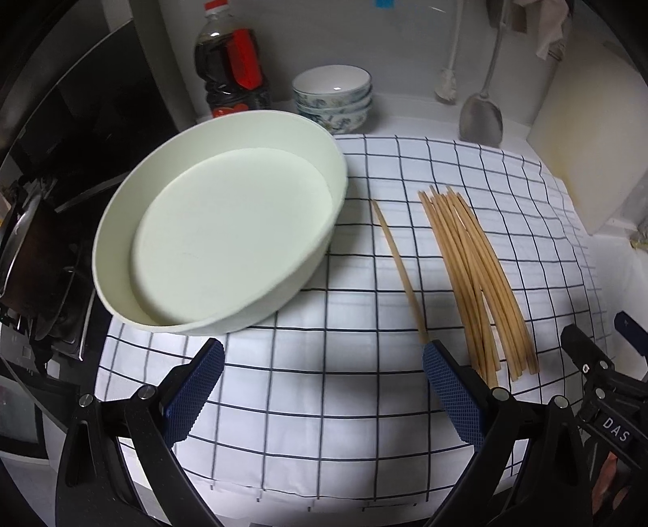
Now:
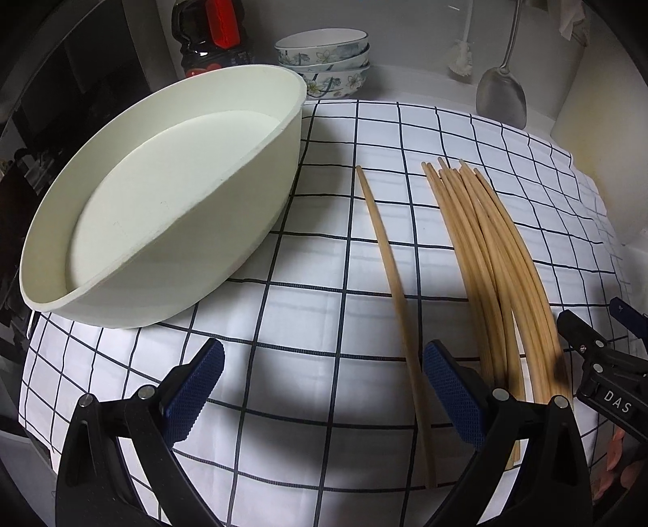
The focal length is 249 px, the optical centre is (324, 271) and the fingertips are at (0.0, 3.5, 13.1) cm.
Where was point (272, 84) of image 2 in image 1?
[300, 131]
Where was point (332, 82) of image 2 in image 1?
[344, 122]
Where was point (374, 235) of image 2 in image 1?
[390, 252]
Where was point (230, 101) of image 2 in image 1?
[260, 140]
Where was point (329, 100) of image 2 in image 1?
[341, 136]
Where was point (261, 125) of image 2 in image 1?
[293, 164]
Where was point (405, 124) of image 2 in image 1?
[403, 157]
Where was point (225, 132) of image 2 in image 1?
[264, 171]
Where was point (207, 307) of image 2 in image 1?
[285, 310]
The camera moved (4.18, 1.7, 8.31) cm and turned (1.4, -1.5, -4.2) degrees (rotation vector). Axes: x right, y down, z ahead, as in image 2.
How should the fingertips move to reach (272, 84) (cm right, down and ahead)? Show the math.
In image 1: (300, 131)
Lens distortion: too large to triangulate
Depth by eye ≈ 18.0 cm
Right of the camera ≈ -4.8 cm
Down from the camera ≈ -17.4 cm
Offset = (right, down, depth) - fingertips = (-4.8, -17.4, 18.0) - (0.0, 3.5, 13.1) = (-4.8, -20.9, 4.9) cm
If I closed now, would that point be between the fingertips? no
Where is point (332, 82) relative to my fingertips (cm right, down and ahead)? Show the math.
In image 1: (344, 122)
Lens distortion: too large to triangulate
Depth by eye ≈ 22.7 cm
Right of the camera ≈ 0.9 cm
Down from the camera ≈ -21.7 cm
Offset = (right, down, depth) - fingertips = (0.9, -21.7, 22.7) - (0.0, 3.5, 13.1) = (0.9, -25.2, 9.6) cm
If I closed now, would that point be between the fingertips? no
